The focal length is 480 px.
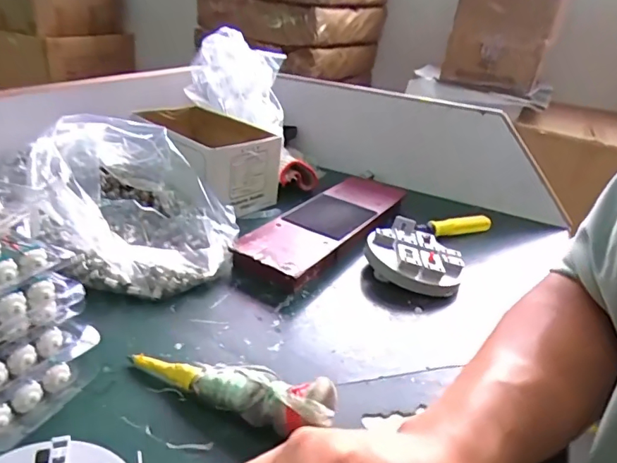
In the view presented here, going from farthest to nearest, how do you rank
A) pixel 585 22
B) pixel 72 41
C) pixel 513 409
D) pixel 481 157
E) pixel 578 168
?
pixel 72 41, pixel 585 22, pixel 578 168, pixel 481 157, pixel 513 409

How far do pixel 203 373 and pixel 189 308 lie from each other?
0.11m

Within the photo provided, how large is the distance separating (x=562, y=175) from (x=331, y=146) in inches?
31.01

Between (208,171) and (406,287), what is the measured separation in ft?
0.83

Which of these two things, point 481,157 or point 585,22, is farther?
point 585,22

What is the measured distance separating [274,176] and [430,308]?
258 millimetres

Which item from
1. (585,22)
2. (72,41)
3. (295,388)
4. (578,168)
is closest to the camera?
(295,388)

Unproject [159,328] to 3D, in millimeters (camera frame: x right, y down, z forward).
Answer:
(-125, 81, 392)

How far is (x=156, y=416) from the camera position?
314 mm

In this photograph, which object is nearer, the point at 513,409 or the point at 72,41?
the point at 513,409

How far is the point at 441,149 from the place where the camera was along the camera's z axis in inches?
38.37

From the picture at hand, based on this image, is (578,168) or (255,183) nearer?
(255,183)

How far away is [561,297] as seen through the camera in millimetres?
346

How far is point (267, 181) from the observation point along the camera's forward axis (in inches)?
23.93

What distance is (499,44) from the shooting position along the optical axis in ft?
4.76

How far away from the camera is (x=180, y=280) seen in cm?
43.3

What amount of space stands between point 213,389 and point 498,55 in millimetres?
1428

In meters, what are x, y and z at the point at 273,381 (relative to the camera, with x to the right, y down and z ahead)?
(-0.024, 0.099, 0.317)

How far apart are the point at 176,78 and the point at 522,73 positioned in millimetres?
1107

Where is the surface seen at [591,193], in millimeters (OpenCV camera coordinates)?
(730, -100, 1296)

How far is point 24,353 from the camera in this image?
30.3cm

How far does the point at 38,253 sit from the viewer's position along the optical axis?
315 mm

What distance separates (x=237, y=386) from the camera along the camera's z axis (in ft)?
1.03
